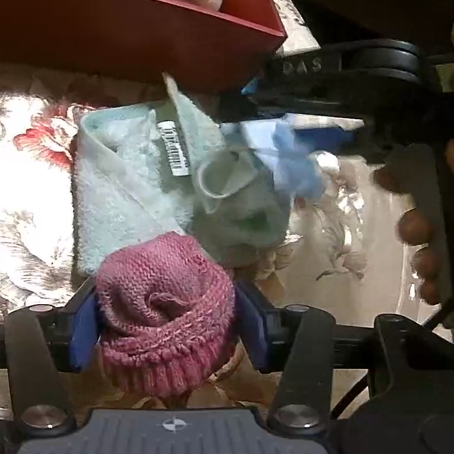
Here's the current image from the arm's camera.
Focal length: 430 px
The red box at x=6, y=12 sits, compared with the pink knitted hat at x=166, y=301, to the left in the photo.
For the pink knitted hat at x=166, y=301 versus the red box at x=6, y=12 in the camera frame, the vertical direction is down.
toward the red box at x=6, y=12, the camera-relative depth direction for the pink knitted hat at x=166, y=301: farther
